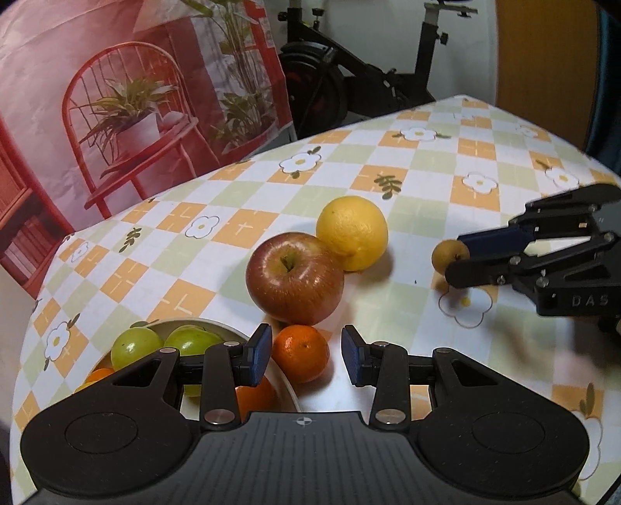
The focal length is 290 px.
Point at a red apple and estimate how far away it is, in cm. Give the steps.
Pixel: (294, 277)
Edge pixels: (260, 244), (330, 314)
Apparent size = sqrt((330 - 260)^2 + (314 - 244)^2) = 99 px
Actual size ≈ 6.3 cm
Depth = focal length * actual size / apparent size = 290 * 6.3 / 99 = 18.5 cm
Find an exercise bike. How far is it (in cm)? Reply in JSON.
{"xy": [322, 95], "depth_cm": 117.2}
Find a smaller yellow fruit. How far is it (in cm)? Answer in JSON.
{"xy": [447, 251], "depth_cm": 17.4}
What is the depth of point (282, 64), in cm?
110.5
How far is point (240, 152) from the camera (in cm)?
103.9
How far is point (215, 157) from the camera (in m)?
0.942
